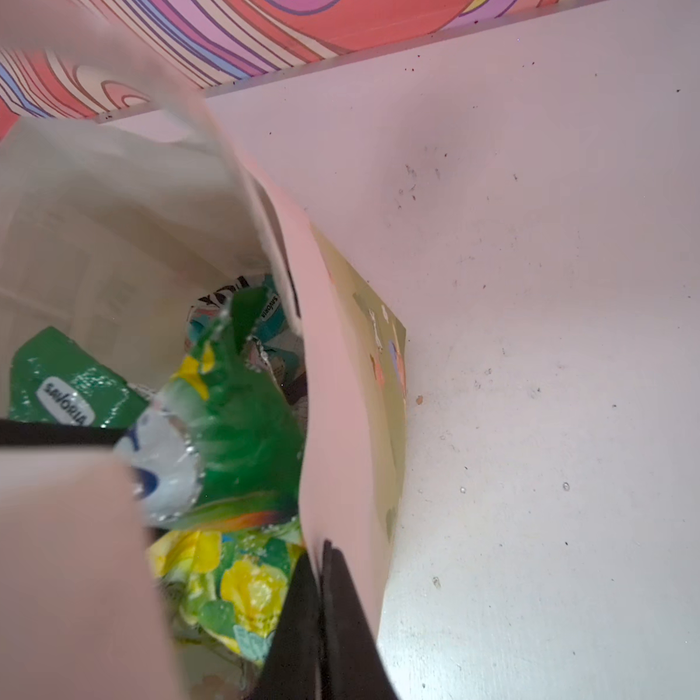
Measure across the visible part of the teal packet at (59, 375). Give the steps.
Actual size ~ 5.0 cm
Opposite edges: (10, 372), (125, 380)
Size in the image = sqrt((125 - 10)**2 + (380 - 372)**2) = 115 px
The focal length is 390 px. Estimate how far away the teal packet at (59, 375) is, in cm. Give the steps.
Depth = focal length * actual size / size in the image = 390 * 5.0 / 115 = 17.0 cm
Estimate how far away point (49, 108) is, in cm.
56.0
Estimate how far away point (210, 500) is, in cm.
10.0
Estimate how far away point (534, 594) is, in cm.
29.5
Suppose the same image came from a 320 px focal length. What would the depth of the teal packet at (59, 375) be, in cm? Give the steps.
Depth = focal length * actual size / size in the image = 320 * 5.0 / 115 = 13.9 cm
